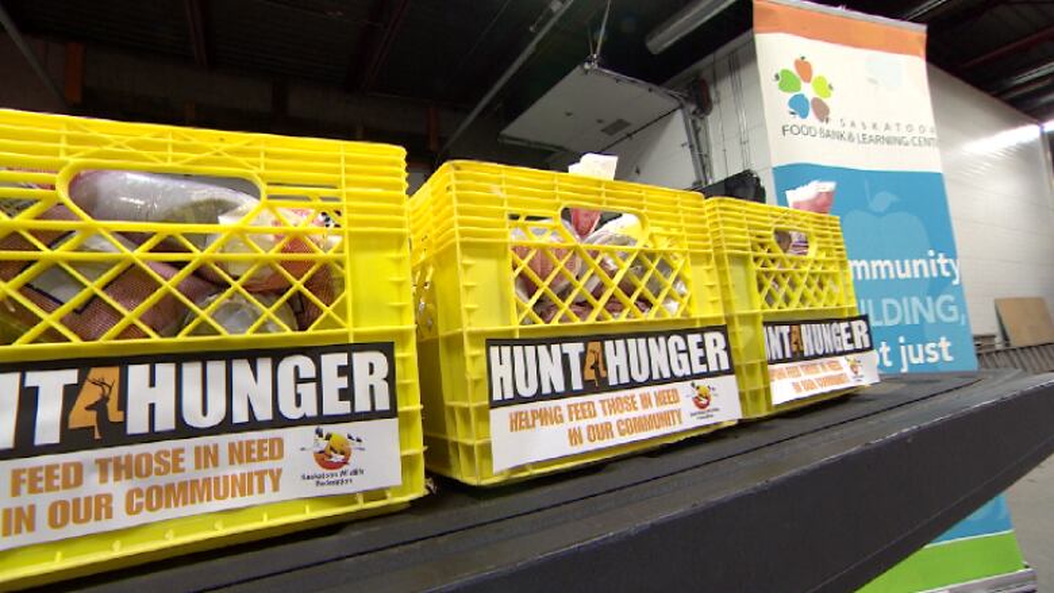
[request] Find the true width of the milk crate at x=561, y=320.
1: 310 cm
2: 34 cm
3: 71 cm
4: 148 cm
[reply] 2: 34 cm
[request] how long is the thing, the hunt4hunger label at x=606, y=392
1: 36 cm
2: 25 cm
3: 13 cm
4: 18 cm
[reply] 2: 25 cm
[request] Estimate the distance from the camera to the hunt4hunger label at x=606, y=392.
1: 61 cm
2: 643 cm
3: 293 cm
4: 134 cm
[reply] 1: 61 cm
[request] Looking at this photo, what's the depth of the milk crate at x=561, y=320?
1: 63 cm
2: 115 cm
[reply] 1: 63 cm
